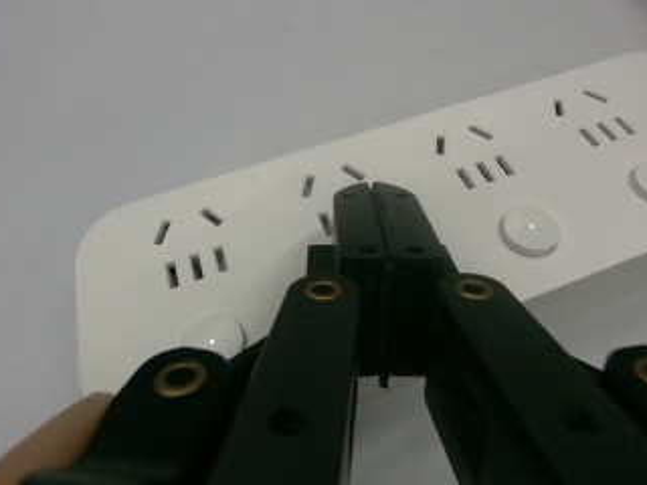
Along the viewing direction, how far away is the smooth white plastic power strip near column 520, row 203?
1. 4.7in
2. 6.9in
1

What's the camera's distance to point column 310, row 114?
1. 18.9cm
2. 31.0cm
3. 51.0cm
1

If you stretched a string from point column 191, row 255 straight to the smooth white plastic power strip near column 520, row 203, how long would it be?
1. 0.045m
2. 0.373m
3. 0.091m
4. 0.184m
3

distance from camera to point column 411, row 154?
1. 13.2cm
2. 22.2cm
1

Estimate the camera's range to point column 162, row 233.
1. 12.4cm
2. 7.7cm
1

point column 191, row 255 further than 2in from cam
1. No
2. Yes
2

